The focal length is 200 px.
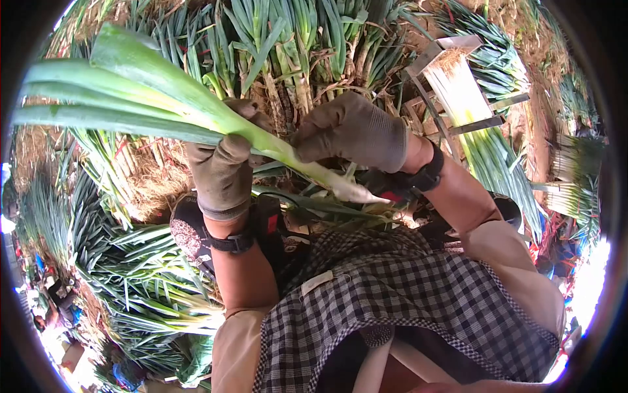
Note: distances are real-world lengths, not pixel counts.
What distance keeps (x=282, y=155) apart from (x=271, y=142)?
0.019m

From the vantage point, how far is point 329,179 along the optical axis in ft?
0.851

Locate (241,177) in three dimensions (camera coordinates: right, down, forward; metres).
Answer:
(-0.070, -0.020, 0.200)

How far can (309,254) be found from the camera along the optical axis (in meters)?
0.393

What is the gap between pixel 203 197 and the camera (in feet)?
0.617

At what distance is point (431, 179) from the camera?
0.675ft

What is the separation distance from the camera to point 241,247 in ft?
0.810

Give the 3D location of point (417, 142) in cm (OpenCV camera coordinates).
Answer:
(11.6, -5.6, 18.5)

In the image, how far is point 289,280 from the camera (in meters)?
0.361

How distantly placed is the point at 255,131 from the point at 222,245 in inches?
6.29

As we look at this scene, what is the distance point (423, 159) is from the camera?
189mm

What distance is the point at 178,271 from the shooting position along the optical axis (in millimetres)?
729

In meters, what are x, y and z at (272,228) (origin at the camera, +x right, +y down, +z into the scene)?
(-0.053, 0.048, 0.290)

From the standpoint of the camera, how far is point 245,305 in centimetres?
30.9
